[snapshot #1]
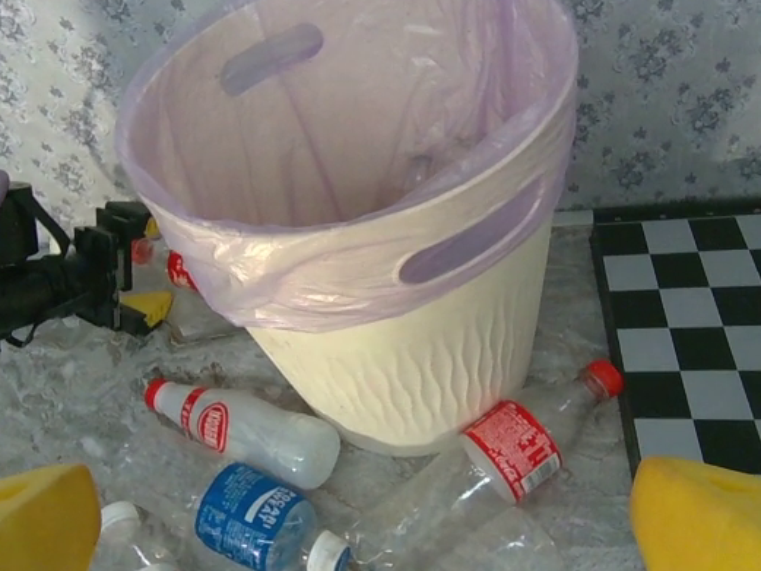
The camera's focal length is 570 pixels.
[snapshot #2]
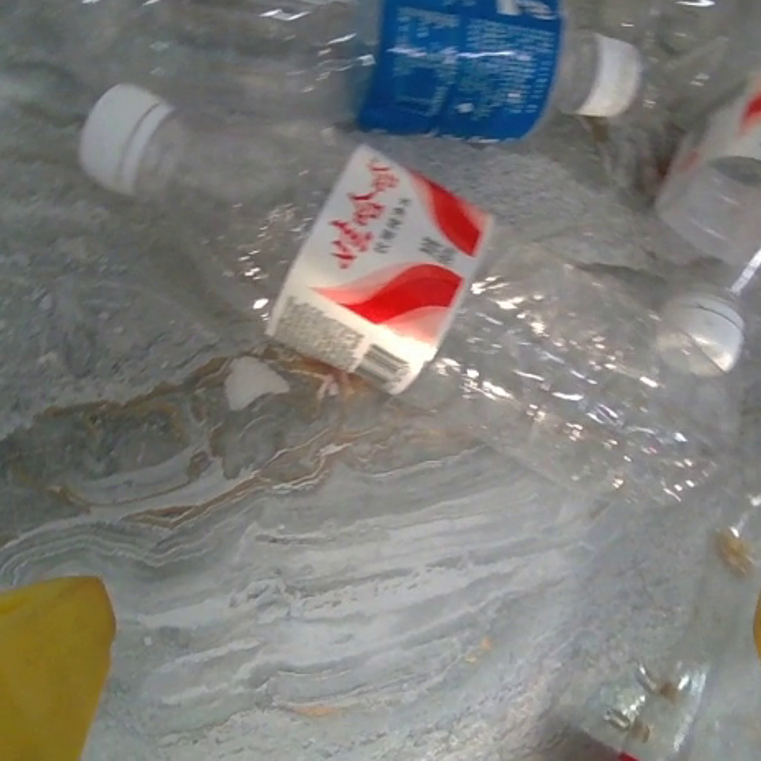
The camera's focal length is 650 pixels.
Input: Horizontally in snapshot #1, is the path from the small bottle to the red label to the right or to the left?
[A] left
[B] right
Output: B
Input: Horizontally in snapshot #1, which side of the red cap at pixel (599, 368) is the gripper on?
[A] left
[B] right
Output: A
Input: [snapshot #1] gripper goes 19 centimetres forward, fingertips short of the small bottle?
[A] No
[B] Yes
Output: B
